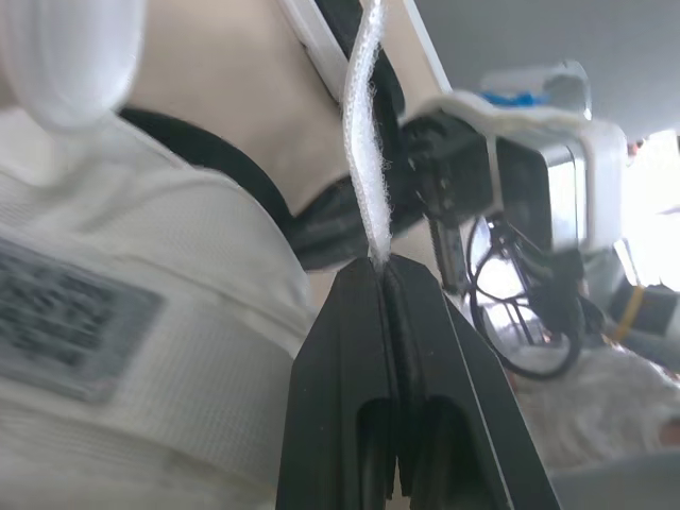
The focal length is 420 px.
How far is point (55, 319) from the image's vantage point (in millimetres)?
62

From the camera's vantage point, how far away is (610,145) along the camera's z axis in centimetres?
13.0

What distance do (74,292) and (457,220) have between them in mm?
155

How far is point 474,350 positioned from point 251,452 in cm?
3.9

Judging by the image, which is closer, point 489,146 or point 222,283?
point 222,283

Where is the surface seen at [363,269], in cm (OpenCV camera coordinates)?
(0.5, 0.3, 8.7)

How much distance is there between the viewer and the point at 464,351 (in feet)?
0.21

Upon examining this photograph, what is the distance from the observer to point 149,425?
0.206ft

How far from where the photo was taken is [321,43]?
28.6 cm

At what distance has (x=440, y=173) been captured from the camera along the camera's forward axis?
17.7 cm

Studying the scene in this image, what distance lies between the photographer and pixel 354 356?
0.202ft

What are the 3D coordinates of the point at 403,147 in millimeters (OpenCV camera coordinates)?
(28, -49, 192)

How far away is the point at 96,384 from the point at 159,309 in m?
0.02

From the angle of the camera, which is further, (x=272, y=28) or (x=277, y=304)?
(x=272, y=28)

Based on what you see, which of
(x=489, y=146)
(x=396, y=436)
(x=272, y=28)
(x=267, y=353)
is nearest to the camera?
(x=396, y=436)

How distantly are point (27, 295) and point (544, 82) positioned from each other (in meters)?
0.23

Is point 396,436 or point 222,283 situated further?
point 222,283

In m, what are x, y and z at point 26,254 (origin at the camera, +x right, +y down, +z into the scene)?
(-0.050, 0.000, 0.065)

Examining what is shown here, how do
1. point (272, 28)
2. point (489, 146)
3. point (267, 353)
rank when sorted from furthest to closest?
1. point (272, 28)
2. point (489, 146)
3. point (267, 353)

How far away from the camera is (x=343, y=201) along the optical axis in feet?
0.58

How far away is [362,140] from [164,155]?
5.7 centimetres

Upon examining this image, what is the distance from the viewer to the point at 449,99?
19.8 cm

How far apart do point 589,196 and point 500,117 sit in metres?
0.06
